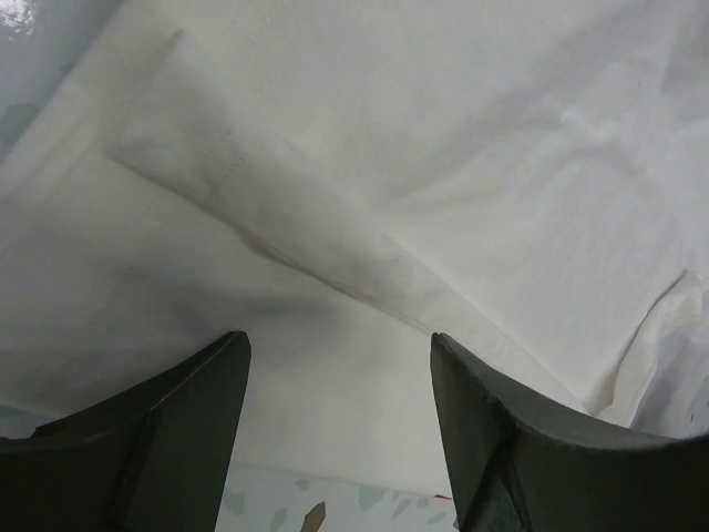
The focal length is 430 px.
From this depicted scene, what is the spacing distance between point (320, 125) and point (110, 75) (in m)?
0.063

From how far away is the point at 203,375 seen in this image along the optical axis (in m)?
0.104

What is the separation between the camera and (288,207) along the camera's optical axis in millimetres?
149

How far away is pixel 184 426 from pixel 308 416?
0.092 metres

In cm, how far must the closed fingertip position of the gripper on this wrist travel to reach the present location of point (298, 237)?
3.9

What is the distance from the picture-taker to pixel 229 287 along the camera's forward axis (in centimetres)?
14.4

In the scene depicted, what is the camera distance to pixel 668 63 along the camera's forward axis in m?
0.275

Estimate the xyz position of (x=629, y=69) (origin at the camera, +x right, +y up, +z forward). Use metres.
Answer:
(0.157, 0.118, 0.251)

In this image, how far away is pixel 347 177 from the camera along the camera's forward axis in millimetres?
159

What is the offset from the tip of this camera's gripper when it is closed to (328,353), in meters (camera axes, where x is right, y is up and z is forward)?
(-0.005, -0.009, 0.027)

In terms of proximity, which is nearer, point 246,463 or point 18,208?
point 18,208

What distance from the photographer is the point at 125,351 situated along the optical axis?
0.130 meters

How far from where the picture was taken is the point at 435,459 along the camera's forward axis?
0.241m

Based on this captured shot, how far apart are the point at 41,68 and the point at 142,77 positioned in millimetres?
22

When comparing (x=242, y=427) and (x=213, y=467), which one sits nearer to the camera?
(x=213, y=467)

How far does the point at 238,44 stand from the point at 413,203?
3.49 inches

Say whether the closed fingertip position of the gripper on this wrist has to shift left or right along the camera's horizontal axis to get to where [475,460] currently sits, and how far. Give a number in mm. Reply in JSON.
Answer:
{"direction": "right", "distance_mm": 33}

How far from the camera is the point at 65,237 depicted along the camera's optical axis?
0.114 metres

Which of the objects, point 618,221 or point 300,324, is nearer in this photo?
point 300,324

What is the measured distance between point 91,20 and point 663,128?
13.22 inches

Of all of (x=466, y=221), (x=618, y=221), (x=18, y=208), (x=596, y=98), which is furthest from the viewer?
(x=618, y=221)

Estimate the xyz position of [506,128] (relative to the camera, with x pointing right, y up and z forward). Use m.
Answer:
(0.068, 0.067, 0.202)

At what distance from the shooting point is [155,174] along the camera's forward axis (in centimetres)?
12.2

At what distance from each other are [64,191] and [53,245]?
0.58 inches

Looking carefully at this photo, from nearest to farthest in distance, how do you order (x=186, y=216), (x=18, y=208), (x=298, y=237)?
1. (x=18, y=208)
2. (x=186, y=216)
3. (x=298, y=237)

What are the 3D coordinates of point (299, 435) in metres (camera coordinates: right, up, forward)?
(-0.026, -0.068, 0.178)

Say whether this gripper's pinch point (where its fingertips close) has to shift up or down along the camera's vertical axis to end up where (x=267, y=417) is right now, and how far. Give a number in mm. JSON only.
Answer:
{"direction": "down", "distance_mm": 33}
